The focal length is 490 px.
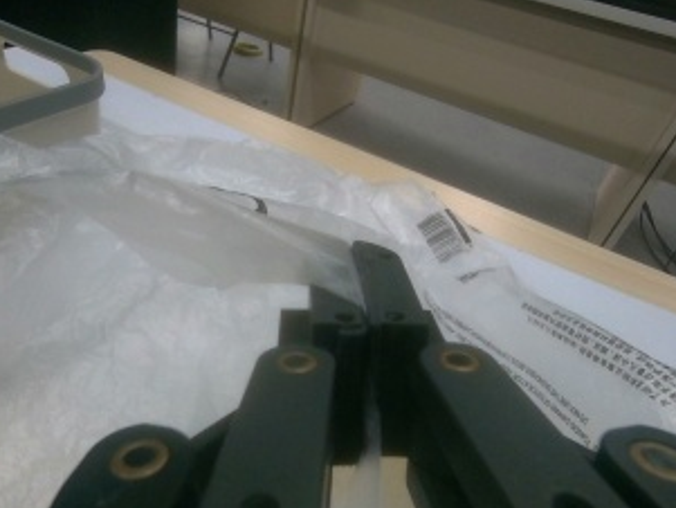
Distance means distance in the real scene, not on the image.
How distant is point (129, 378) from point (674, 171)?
1.645m

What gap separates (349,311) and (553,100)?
1.636 meters

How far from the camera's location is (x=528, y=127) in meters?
1.592

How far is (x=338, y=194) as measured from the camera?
36.7 centimetres

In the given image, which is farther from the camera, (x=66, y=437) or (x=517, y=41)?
(x=517, y=41)

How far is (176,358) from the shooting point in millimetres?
264

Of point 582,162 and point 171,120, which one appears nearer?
point 171,120

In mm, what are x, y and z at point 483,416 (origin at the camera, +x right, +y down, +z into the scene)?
(18, 20, 61)

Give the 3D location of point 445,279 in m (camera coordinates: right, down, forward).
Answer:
(0.071, 0.017, 0.330)

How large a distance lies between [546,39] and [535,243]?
1.223m

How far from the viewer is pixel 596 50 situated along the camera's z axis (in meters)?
1.397

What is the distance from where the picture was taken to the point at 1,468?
20.3 cm

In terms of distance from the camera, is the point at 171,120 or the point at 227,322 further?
the point at 171,120

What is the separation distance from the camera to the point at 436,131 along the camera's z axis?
2.338 metres

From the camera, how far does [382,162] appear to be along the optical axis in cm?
52.9

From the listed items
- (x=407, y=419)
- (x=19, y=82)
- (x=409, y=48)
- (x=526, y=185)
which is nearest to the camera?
(x=407, y=419)

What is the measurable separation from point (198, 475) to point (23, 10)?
1261 mm

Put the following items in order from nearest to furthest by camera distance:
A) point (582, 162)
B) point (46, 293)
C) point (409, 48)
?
point (46, 293) < point (409, 48) < point (582, 162)

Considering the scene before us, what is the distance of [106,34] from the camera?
3.863 ft

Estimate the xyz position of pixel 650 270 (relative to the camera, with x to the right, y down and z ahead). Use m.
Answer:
(0.289, 0.016, 0.469)

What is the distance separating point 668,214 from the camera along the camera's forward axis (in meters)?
1.976

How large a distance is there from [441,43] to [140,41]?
0.919 metres

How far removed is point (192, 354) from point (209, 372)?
1.6 centimetres
